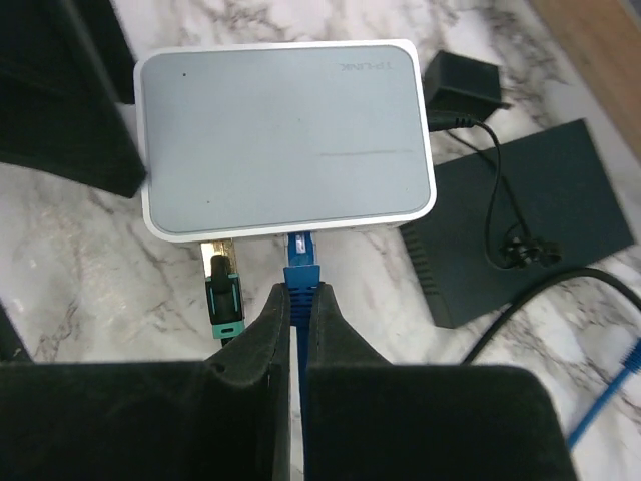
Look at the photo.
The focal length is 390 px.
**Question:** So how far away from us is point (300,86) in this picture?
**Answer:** 142 mm

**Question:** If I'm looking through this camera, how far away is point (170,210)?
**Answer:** 133 mm

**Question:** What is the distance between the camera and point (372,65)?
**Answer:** 146 mm

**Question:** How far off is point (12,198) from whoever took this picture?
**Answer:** 221 mm

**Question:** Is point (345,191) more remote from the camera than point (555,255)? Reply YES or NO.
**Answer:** NO

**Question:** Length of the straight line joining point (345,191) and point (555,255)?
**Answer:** 188 mm

